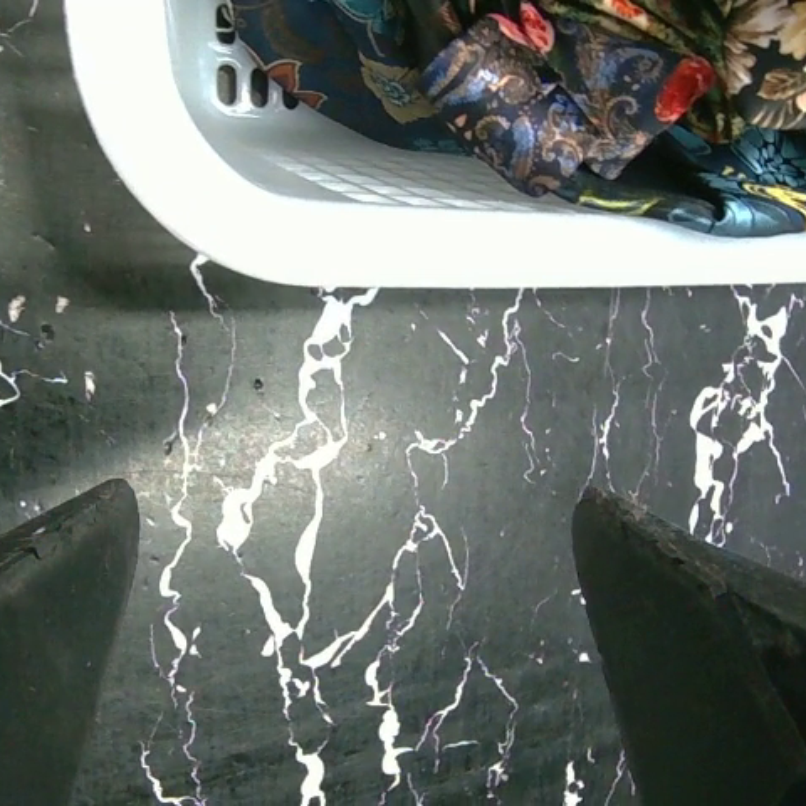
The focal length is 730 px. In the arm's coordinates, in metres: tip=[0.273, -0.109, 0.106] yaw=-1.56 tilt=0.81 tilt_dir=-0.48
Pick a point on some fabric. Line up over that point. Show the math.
Fabric: pixel (726, 116)
Going straight down, the gripper lands at: (227, 417)
Error right in the picture ≈ 0.091 m
Error up in the picture ≈ 0.081 m
Picture right, in the arm's axes = (cos(yaw), sin(yaw)) = (cos(-1.56), sin(-1.56)) = (0.011, -1.000)
Picture up, in the arm's axes = (-sin(yaw), cos(yaw)) = (1.000, 0.011)
Move = error right × picture right + error up × picture up = 0.091 × (0.011, -1.000) + 0.081 × (1.000, 0.011) = (0.082, -0.090) m
Goal = tip + move = (0.273, -0.109) + (0.082, -0.090) = (0.355, -0.199) m
Length of the move = √(0.082² + (-0.090)²) = 0.122 m
Lined up to begin with (within 0.02 m)? 0.122 ≥ 0.02, so no
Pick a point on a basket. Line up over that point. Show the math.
Basket: pixel (306, 205)
Going straight down, the gripper lands at: (227, 417)
Error right in the picture ≈ -0.015 m (as if seen from straight overhead; perspective puts the point's pixel right of the landing spot)
Error up in the picture ≈ 0.055 m
Picture right, in the arm's axes = (cos(yaw), sin(yaw)) = (cos(-1.56), sin(-1.56)) = (0.011, -1.000)
Picture up, in the arm's axes = (-sin(yaw), cos(yaw)) = (1.000, 0.011)
Move = error right × picture right + error up × picture up = -0.015 × (0.011, -1.000) + 0.055 × (1.000, 0.011) = (0.055, 0.016) m
Goal = tip + move = (0.273, -0.109) + (0.055, 0.016) = (0.328, -0.093) m
Length of the move = √(0.055² + 0.016²) = 0.057 m
Lined up to begin with (within 0.02 m)? 0.057 ≥ 0.02, so no
